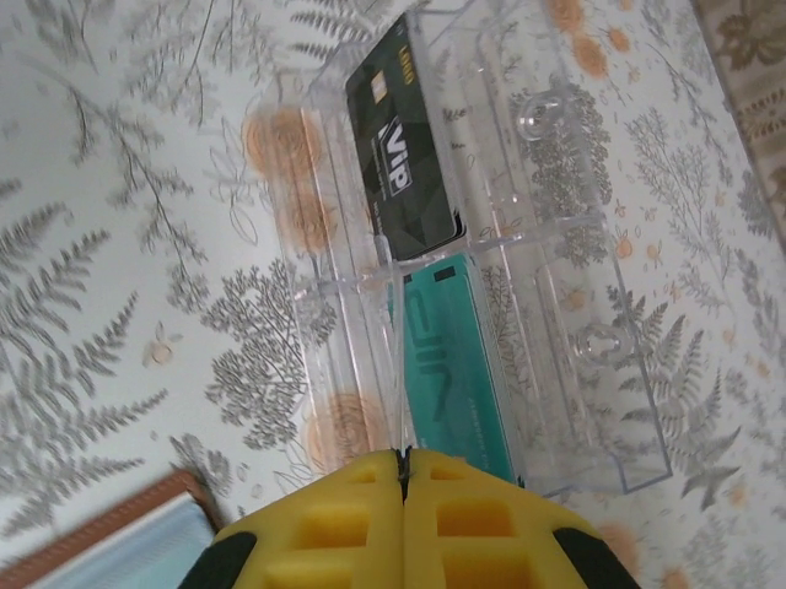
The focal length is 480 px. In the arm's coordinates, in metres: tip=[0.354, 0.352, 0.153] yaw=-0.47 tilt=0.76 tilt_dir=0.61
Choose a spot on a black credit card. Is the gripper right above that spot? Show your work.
Black credit card: pixel (410, 207)
Where the gripper would land: (276, 434)
Error right in the picture ≈ 0.040 m
Error up in the picture ≈ 0.090 m
Picture right, in the arm's axes = (cos(yaw), sin(yaw)) = (cos(-0.47), sin(-0.47)) = (0.892, -0.453)
Picture up, in the arm's axes = (-sin(yaw), cos(yaw)) = (0.453, 0.892)
Move = error right · picture right + error up · picture up = 0.040 · (0.892, -0.453) + 0.090 · (0.453, 0.892) = (0.076, 0.062) m
New position = tip + move = (0.354, 0.352) + (0.076, 0.062) = (0.430, 0.414) m
Distance to move = √(0.076² + 0.062²) = 0.098 m
Lined up (within 0.02 m)? 0.098 ≥ 0.02, so no
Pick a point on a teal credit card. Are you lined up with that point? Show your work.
Teal credit card: pixel (448, 379)
Where the gripper would land: (276, 434)
Error right in the picture ≈ 0.056 m
Error up in the picture ≈ 0.022 m
Picture right, in the arm's axes = (cos(yaw), sin(yaw)) = (cos(-0.47), sin(-0.47)) = (0.892, -0.453)
Picture up, in the arm's axes = (-sin(yaw), cos(yaw)) = (0.453, 0.892)
Move = error right · picture right + error up · picture up = 0.056 · (0.892, -0.453) + 0.022 · (0.453, 0.892) = (0.060, -0.006) m
New position = tip + move = (0.354, 0.352) + (0.060, -0.006) = (0.414, 0.346) m
Distance to move = √(0.060² + (-0.006)²) = 0.060 m
Lined up (within 0.02 m)? 0.060 ≥ 0.02, so no
